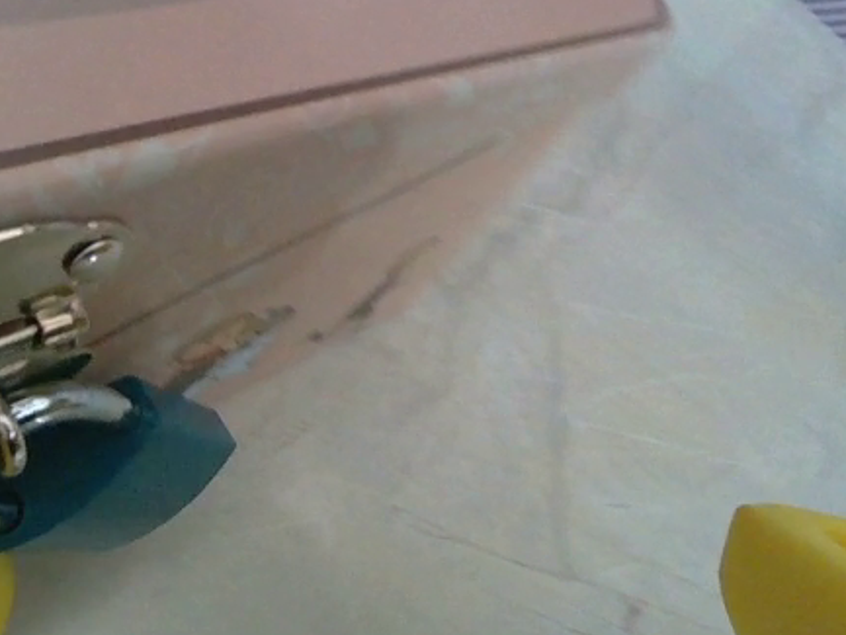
**is the pink tin located at (x=194, y=6) to the right of the robot's gripper?**
no

**Is the small teal padlock located at (x=96, y=467) farther left than the robot hand?**
yes

**Up or down in the image: which way must the pink tin located at (x=194, y=6) move to reach the small teal padlock located at (x=96, y=467)?**
down

